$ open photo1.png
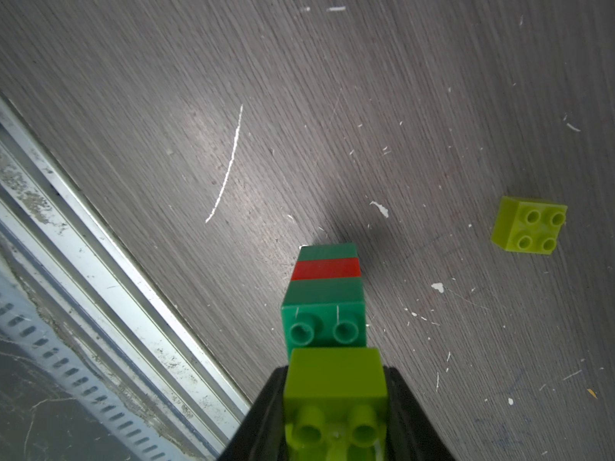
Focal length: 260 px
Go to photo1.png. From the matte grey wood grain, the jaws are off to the right as seen in the photo.
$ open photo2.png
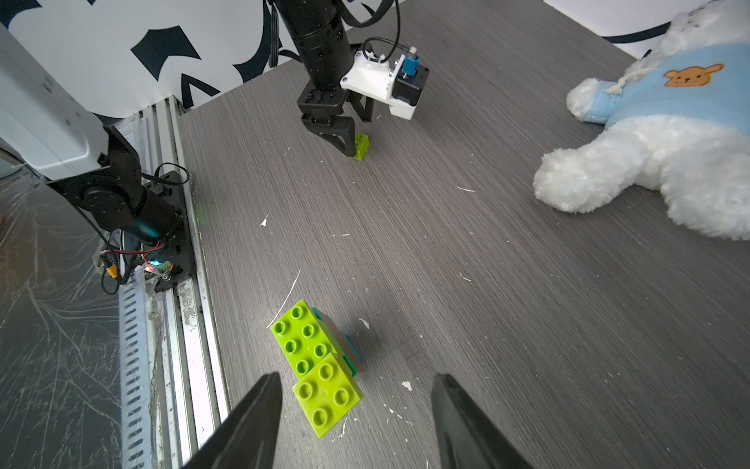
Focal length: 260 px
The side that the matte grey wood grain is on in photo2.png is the right.
